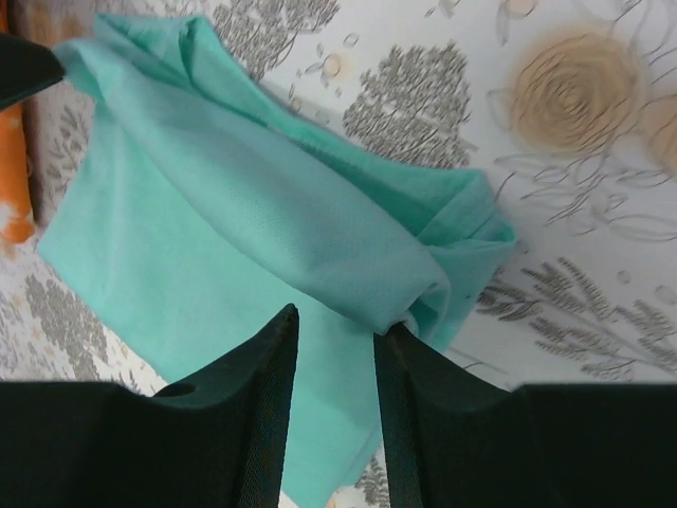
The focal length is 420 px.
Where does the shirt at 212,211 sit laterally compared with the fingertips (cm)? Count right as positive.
-5.0
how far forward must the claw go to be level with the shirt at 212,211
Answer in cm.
4.1
